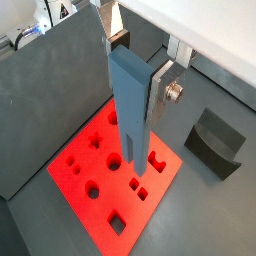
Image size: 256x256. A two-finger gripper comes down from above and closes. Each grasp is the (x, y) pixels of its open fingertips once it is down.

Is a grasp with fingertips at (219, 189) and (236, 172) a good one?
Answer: No

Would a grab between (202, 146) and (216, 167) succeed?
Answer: No

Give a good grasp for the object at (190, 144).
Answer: [[199, 161], [209, 142]]

